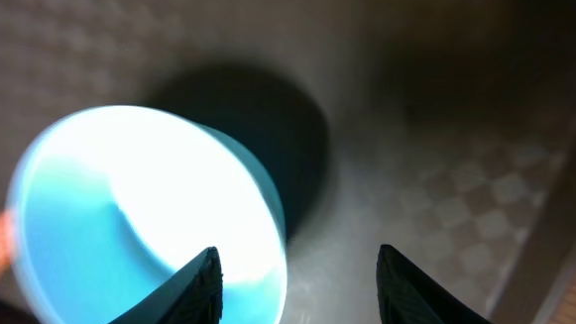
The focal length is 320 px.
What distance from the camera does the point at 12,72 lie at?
0.177 meters

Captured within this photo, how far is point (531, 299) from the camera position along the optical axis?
135 millimetres

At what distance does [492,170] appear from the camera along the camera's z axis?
135mm

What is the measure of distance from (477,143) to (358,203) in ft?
0.186

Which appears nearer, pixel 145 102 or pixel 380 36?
pixel 380 36

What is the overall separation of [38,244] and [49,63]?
0.316ft

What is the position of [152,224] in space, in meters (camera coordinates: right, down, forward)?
(-0.071, 0.033, 0.169)

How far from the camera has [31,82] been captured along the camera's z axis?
176mm

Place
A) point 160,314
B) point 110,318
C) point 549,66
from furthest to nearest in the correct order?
point 110,318, point 549,66, point 160,314

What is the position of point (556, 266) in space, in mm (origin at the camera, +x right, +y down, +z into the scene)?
(113, 44, 133)

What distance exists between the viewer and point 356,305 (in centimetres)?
16.0

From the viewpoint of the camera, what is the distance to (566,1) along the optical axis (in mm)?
118

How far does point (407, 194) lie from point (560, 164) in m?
0.061

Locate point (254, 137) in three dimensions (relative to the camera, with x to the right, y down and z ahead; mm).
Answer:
(-16, -12, 154)

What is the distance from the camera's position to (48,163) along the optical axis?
0.134 m

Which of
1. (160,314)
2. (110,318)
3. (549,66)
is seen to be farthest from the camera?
(110,318)

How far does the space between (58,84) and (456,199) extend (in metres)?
0.208

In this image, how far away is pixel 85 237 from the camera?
0.152 metres

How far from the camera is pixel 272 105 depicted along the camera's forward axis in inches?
5.89

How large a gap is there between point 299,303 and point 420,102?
0.115m

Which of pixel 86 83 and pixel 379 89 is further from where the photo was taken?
pixel 86 83

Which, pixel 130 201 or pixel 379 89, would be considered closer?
pixel 379 89

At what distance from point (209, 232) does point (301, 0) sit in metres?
0.119
